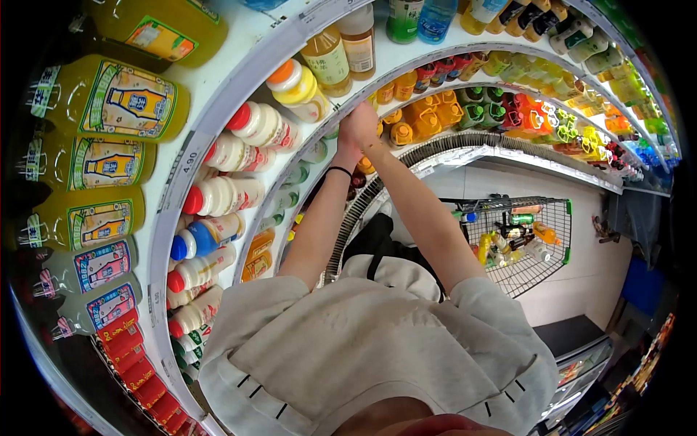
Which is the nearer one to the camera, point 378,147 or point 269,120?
point 269,120

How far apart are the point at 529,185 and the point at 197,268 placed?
2040 mm

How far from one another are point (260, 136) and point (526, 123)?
43.15 inches

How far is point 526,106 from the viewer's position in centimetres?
70.7

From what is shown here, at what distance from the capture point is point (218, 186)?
0.305 m

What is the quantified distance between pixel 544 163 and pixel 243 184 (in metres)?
1.562

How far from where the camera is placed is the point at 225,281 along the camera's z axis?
49.7cm

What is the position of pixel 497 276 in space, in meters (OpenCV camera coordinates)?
(0.824, 0.323, 0.998)

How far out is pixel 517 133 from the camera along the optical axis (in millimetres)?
885

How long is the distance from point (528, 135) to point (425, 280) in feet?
3.324

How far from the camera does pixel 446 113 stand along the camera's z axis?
778 mm

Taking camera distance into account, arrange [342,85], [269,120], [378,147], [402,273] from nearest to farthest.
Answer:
[269,120], [342,85], [378,147], [402,273]

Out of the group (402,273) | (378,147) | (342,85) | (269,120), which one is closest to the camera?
(269,120)

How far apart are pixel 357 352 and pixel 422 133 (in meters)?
0.839

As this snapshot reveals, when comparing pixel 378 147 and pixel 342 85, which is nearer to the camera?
pixel 342 85

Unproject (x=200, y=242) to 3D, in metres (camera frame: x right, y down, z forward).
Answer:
(-0.250, 0.043, 0.321)

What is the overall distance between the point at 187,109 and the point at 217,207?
185 mm

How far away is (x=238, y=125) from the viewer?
0.245 m

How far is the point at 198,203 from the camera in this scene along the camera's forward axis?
0.873ft

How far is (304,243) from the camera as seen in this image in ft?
1.413

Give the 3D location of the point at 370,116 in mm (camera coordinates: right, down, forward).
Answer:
(51, -224, 458)

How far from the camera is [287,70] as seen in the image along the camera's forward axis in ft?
0.730

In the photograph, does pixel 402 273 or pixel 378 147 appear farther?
pixel 402 273
